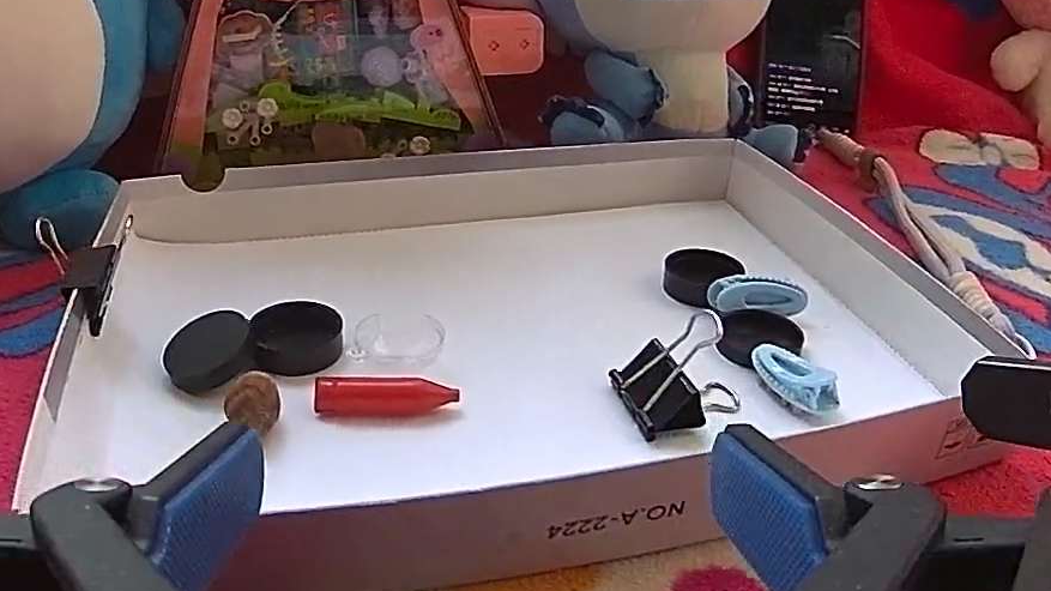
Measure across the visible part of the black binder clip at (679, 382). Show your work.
True span ≈ 3.0 cm
Endpoints: (661, 344), (701, 426)
Apparent span = sqrt((701 - 661)^2 + (426 - 344)^2) = 91 px
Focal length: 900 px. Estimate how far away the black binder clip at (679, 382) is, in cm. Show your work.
Distance from the camera = focal length * true span / apparent span = 900 * 3.0 / 91 = 29.7 cm
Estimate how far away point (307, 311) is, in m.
0.316
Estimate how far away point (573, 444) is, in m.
0.273
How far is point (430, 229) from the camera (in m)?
0.411
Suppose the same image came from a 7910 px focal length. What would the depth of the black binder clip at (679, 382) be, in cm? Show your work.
Distance from the camera = focal length * true span / apparent span = 7910 * 3.0 / 91 = 260.8 cm
